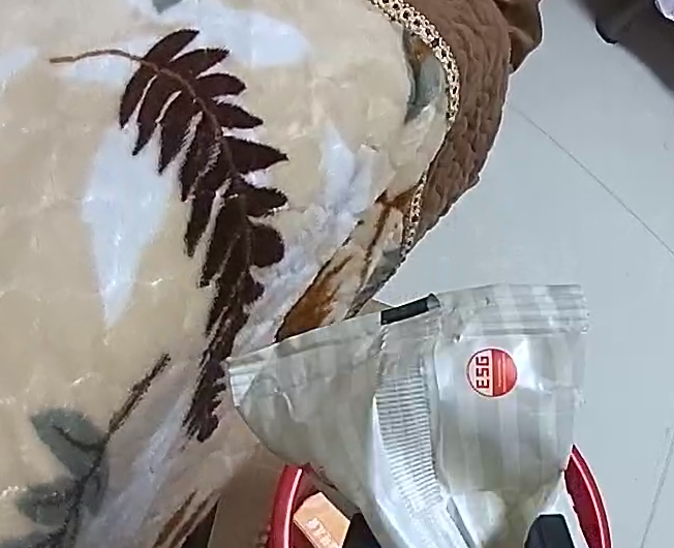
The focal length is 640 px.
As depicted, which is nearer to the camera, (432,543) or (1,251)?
(432,543)

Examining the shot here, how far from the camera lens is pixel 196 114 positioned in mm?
255

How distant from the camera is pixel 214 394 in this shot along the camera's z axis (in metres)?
0.290

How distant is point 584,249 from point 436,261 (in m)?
0.294

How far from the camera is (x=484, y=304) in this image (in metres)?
0.117

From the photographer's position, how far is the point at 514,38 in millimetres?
422

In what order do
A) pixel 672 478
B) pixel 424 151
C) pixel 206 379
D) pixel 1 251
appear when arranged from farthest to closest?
pixel 672 478
pixel 424 151
pixel 206 379
pixel 1 251

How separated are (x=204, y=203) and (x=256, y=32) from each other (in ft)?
0.334

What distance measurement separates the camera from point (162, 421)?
0.249m

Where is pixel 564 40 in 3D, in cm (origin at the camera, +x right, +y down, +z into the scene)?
(49.9, -55.7, 134.2)

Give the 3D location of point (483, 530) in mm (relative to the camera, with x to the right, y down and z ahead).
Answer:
(25, 45, 103)

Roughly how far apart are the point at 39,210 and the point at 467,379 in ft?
0.562

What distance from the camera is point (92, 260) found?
0.213 metres

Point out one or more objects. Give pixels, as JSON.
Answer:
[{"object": "red mesh basket", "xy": [588, 496]}, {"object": "crumpled clear wrapper", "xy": [454, 425]}]

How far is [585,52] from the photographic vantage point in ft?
4.437

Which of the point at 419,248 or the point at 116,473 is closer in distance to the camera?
the point at 116,473

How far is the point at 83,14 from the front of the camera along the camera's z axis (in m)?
0.259

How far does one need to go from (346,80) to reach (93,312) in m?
0.169
